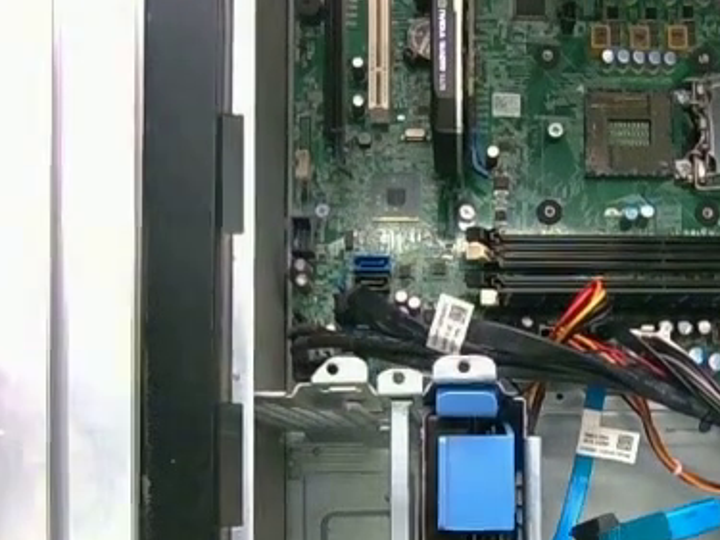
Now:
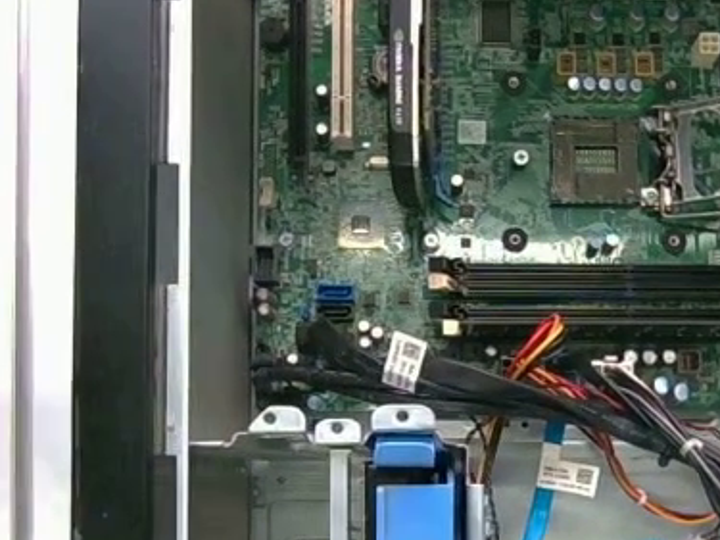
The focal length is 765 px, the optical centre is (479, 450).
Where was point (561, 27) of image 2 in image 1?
[594, 1]
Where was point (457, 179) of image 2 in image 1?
[493, 151]
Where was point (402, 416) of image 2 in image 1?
[463, 366]
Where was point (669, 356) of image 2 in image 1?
[704, 326]
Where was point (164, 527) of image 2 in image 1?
[230, 474]
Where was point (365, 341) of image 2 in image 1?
[404, 310]
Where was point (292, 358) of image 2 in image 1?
[331, 327]
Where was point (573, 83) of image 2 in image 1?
[607, 56]
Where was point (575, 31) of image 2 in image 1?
[608, 5]
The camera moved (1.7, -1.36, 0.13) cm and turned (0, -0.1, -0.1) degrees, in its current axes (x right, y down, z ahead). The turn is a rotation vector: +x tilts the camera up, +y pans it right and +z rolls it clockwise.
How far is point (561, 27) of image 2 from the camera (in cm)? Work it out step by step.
In image 1: (594, 1)
Lens distortion: small
With the camera's turn undone = (594, 1) rotated by (0, 0.1, 0.1) degrees = (596, 1)
Shift in x = 596 - 561 = 35 px
Pixels from centre = 596 - 479 = 117 px
Depth = (focal length × move right - pixels from centre × move ahead) / shift = (765 × 1.7 - 117 × 0.13) / 35 = (1300.5 - 15.21) / 35 = 1285.29 / 35 = 36.7 cm
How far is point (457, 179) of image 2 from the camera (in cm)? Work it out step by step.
In image 1: (493, 151)
Lens distortion: small
With the camera's turn undone = (493, 151) rotated by (0, 0.1, 0.1) degrees = (495, 151)
Shift in x = 495 - 457 = 38 px
Pixels from centre = 495 - 479 = 16 px
Depth = (focal length × move right - pixels from centre × move ahead) / shift = (765 × 1.7 - 16 × 0.13) / 38 = (1300.5 - 2.08) / 38 = 1298.42 / 38 = 34.2 cm
